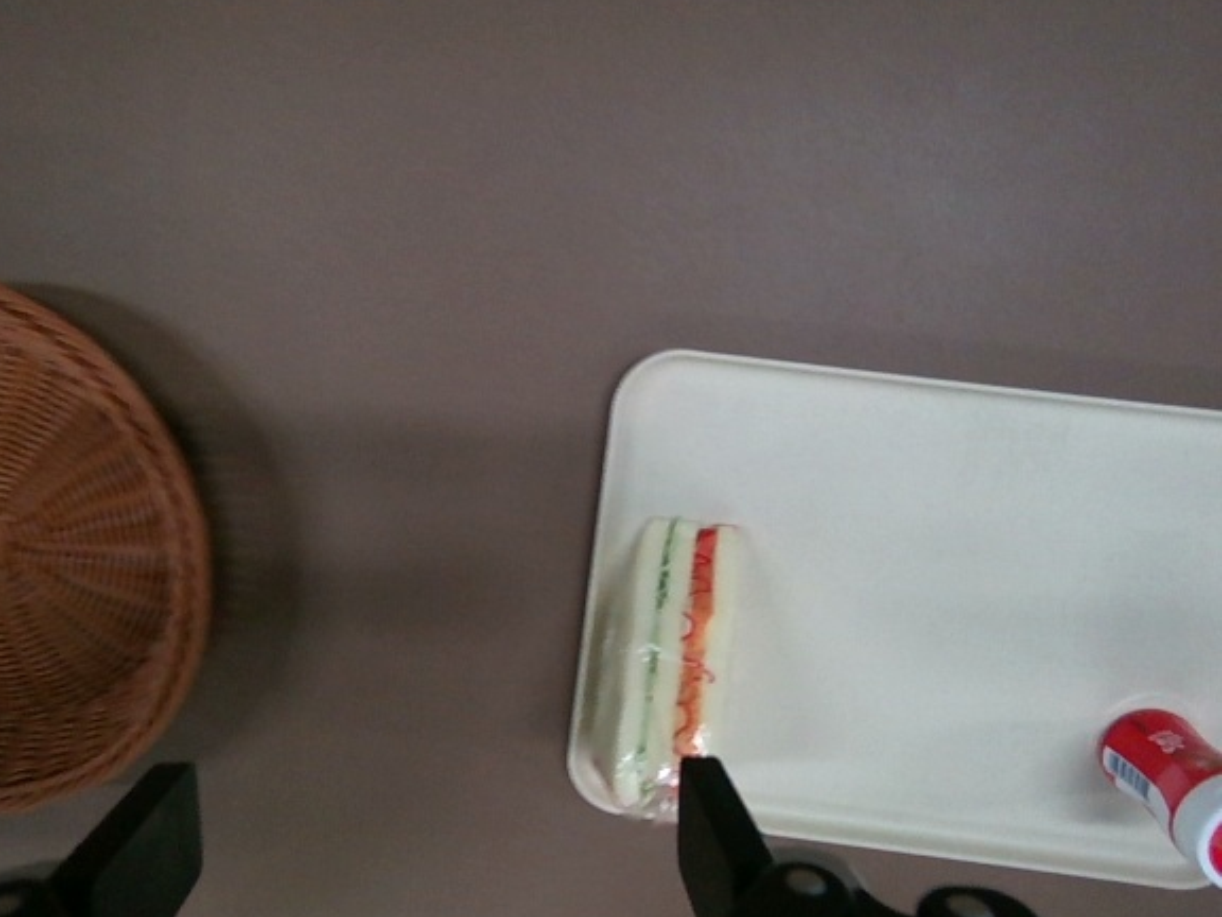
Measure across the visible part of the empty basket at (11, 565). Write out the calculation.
Real size: about 26.7 cm
Opposite edges: (39, 302), (39, 801)
Size in pixels = 801 - 302 = 499 px
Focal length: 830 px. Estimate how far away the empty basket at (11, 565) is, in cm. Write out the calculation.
Distance = focal length * real size / size in pixels = 830 * 26.7 / 499 = 44.4 cm
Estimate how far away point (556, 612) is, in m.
0.46
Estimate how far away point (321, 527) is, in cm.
46.0
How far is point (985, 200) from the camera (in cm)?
39.5
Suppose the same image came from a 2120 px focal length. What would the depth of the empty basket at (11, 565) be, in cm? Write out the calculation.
Distance = focal length * real size / size in pixels = 2120 * 26.7 / 499 = 113.4 cm
